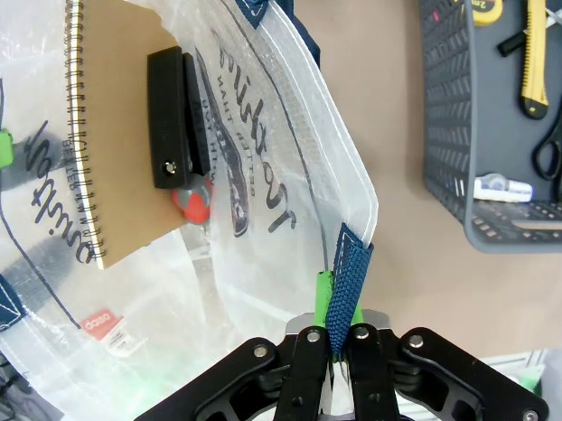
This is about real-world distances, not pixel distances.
1. Next, the distance between pixel x=495, y=294 and pixel x=404, y=95.
24.1 centimeters
2. For this image, determine the depth of pixel x=447, y=264.
31.2 centimeters
3. What's the depth to pixel x=411, y=120?
29.2 centimeters
4. how far is it pixel x=447, y=264 to pixel x=224, y=373
29.3 centimeters
5. Judging from the image, how far is pixel x=514, y=126 from pixel x=389, y=81?
14.2 centimeters
6. Please tell me the depth of pixel x=404, y=95 as seen from the camera.
28.9 centimeters
